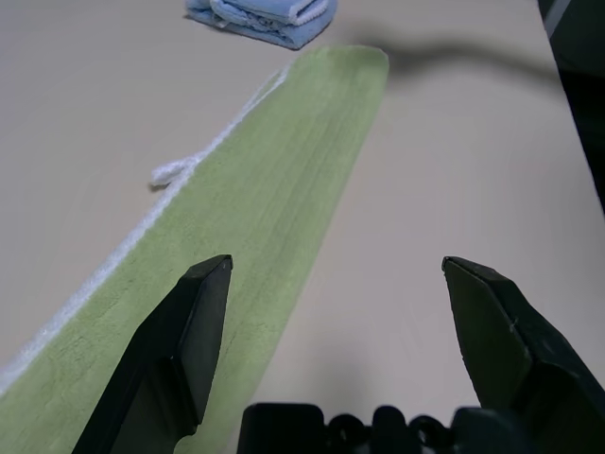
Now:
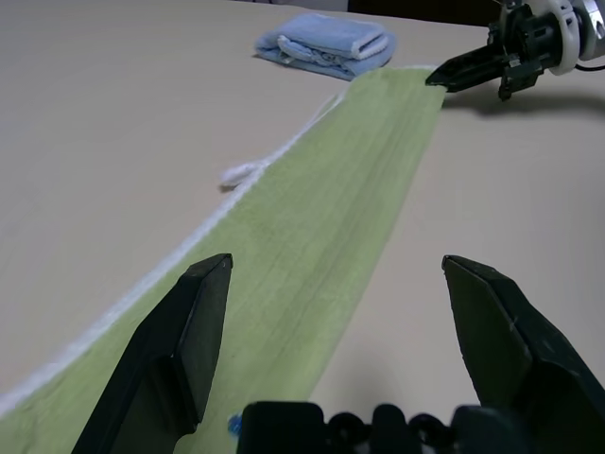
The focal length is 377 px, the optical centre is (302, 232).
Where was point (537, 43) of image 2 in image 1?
moved
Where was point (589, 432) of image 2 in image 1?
on the gripper
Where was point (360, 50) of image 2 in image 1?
[298, 15]
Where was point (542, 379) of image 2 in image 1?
on the gripper
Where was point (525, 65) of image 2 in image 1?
moved
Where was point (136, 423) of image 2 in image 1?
on the gripper
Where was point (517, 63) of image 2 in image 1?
moved
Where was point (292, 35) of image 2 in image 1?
out of view
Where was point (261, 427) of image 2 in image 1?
on the gripper
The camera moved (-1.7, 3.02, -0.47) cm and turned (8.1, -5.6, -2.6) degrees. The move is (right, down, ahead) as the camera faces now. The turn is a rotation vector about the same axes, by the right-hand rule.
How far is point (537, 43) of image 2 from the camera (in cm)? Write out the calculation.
Match in image 1: it moved, so can't triangulate
Estimated depth ≈ 28.7 cm
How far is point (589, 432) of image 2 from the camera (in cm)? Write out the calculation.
Match in image 1: it moves with the camera, so can't triangulate
Estimated depth ≈ 6.4 cm
